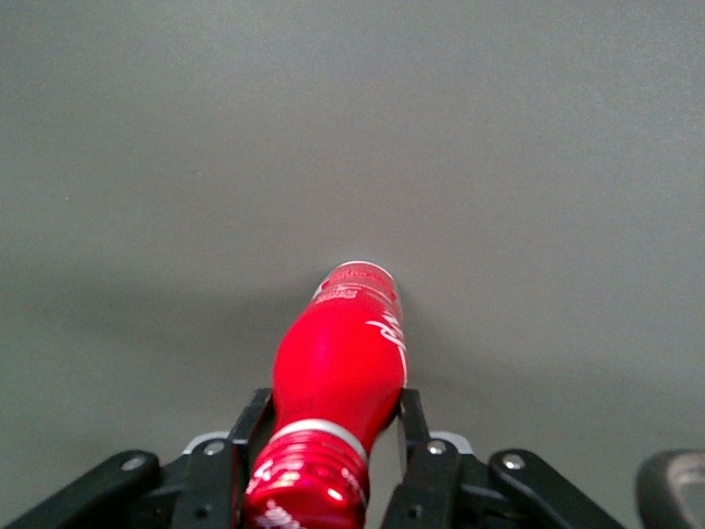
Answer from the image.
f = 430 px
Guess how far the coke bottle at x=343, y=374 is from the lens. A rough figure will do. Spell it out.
one hundred twenty-seven millimetres

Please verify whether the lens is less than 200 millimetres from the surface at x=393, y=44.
nope

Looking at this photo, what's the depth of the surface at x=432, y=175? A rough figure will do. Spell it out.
two hundred fifty-three millimetres

